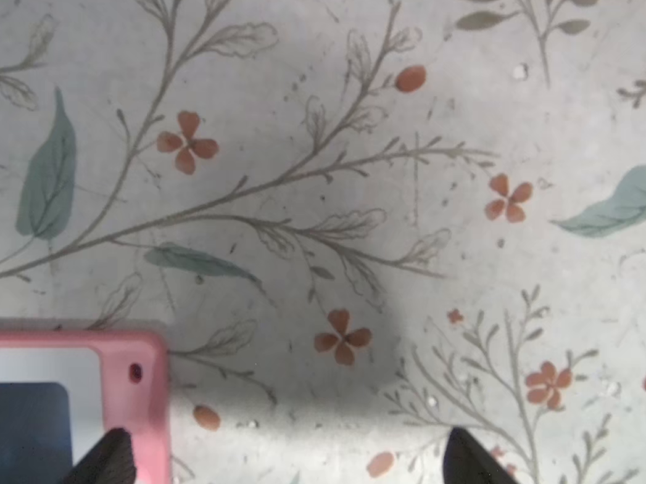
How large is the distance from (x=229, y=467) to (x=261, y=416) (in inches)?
0.62

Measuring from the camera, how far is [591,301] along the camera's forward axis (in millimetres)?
118

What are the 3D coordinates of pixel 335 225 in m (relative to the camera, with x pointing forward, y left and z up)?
(0.107, -0.003, 0.004)

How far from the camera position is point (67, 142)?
0.095 metres

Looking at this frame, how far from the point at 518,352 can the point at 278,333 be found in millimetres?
64

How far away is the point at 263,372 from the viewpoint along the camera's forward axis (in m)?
0.111

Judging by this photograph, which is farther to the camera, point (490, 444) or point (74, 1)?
point (490, 444)

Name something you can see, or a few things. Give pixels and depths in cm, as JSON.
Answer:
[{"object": "pink tablet", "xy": [150, 402], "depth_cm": 10.5}]

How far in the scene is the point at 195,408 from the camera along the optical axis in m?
0.110

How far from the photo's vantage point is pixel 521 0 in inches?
4.00

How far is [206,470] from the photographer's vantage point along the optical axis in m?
0.113

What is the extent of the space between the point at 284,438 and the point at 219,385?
0.022m

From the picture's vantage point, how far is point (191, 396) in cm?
10.9

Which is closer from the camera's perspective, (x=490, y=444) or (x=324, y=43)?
(x=324, y=43)

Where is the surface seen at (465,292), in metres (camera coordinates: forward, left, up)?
(0.113, -0.036, -0.012)

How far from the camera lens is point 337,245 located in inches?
4.24

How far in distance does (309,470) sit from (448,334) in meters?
0.051
